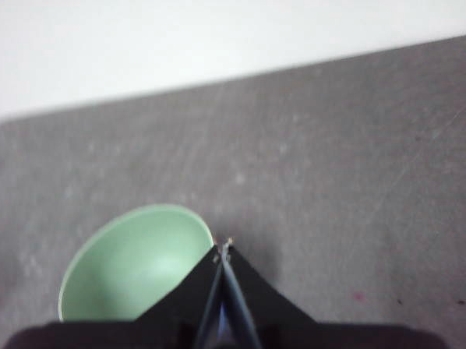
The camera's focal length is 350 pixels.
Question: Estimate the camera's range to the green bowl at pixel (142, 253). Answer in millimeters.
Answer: 390 millimeters

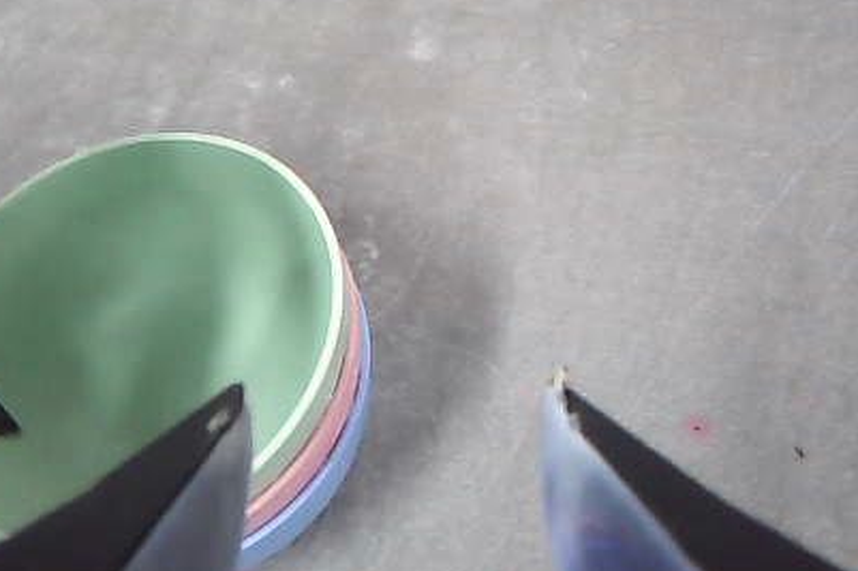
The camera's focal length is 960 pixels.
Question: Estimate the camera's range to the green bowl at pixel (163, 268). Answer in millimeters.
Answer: 372 millimeters

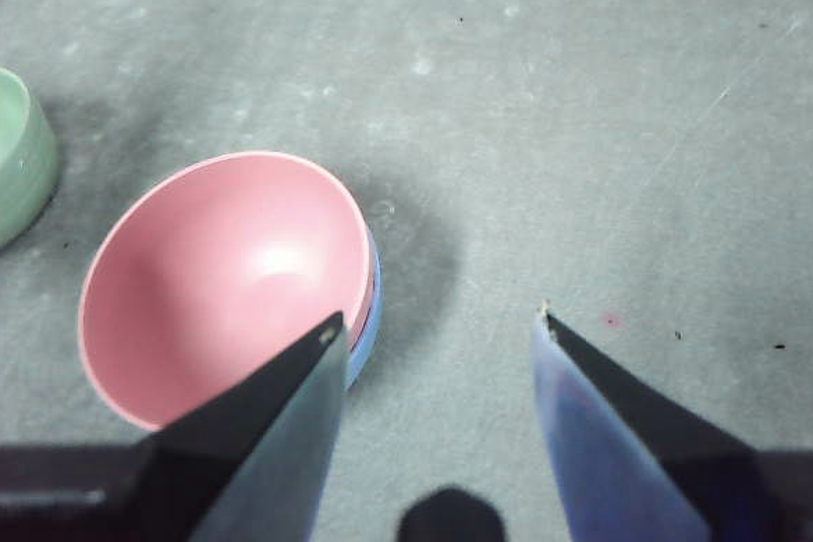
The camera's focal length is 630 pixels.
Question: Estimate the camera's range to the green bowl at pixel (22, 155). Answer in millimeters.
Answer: 393 millimeters

